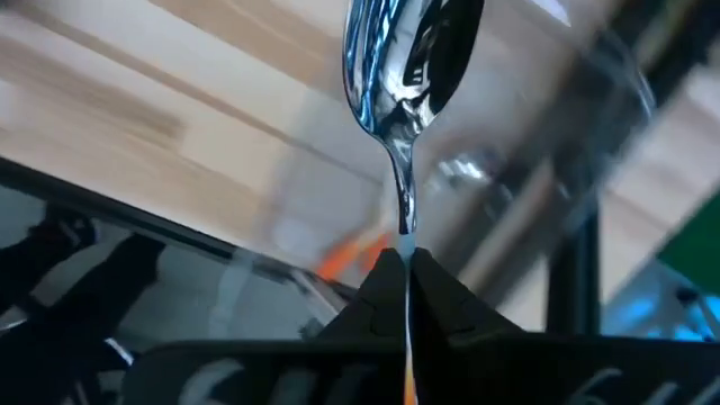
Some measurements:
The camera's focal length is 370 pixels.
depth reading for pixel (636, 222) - 12.9 inches
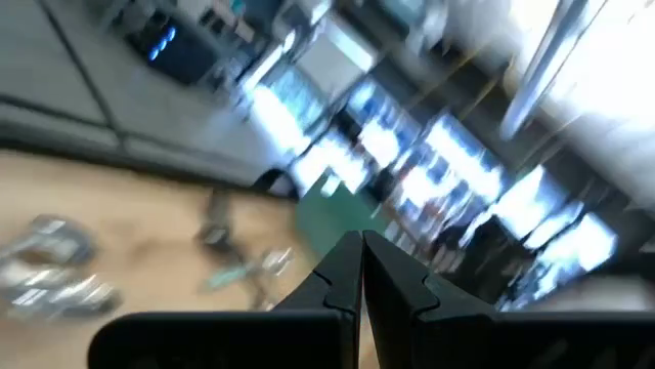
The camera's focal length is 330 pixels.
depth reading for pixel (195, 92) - 141.8 inches
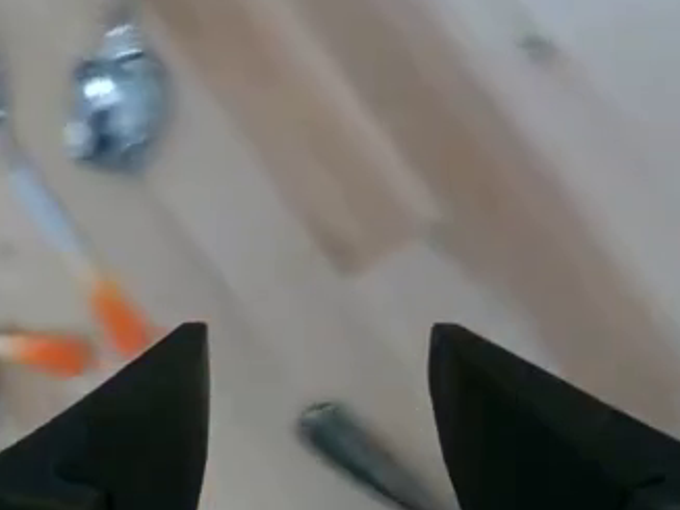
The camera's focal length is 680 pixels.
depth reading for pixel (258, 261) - 10.4 inches
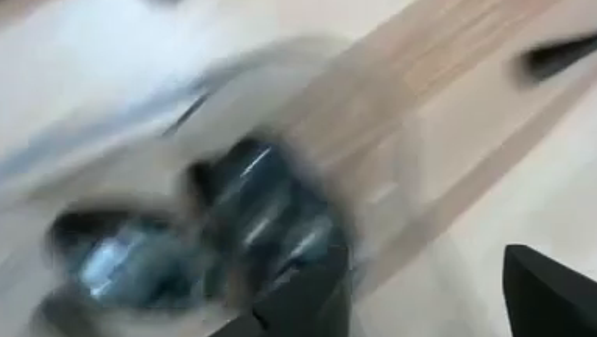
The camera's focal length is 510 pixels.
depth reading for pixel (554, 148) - 10.8 inches
